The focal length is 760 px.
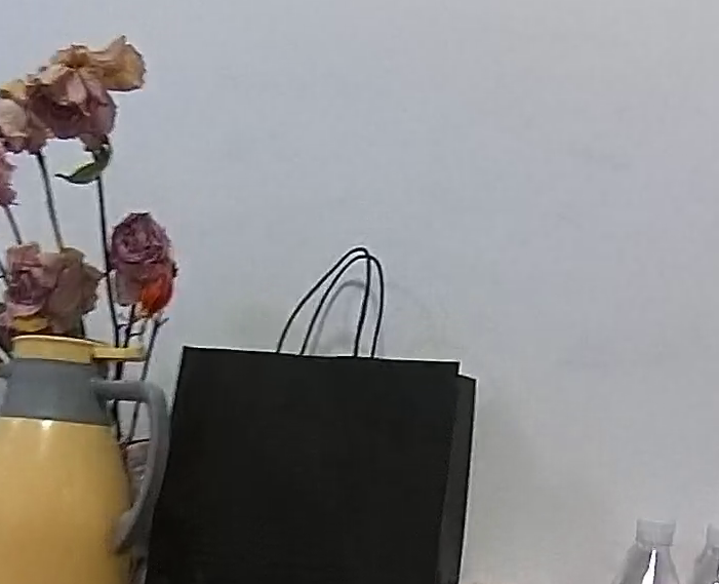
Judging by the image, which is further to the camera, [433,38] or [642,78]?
[433,38]

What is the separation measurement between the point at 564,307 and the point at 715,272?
0.146 meters

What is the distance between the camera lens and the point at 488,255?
700mm

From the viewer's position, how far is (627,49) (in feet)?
2.327

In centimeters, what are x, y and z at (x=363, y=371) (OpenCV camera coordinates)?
(0.3, 6.2, 59.4)

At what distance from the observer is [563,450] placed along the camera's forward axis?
64.0 centimetres

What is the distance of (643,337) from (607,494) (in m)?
0.141

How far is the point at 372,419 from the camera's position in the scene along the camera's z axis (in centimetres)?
58.0

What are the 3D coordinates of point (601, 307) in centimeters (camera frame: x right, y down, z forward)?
(21.5, 0.6, 66.0)

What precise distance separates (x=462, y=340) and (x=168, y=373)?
0.297 m

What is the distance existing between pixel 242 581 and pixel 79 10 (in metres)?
0.764

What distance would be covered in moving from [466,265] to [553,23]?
0.915 feet

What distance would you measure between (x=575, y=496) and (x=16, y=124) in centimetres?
58.6

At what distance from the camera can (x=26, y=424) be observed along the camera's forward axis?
51.6 cm

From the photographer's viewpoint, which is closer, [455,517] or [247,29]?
[455,517]

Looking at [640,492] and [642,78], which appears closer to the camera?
[640,492]

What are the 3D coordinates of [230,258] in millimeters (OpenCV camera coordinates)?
(-130, -36, 773)

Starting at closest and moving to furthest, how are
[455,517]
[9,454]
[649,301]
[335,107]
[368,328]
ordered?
[9,454], [455,517], [649,301], [368,328], [335,107]

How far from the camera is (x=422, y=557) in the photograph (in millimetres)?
536

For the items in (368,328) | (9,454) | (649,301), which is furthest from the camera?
(368,328)

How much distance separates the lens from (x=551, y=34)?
735 mm

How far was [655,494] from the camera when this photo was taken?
1.995ft

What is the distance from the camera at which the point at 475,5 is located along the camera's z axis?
2.510 ft
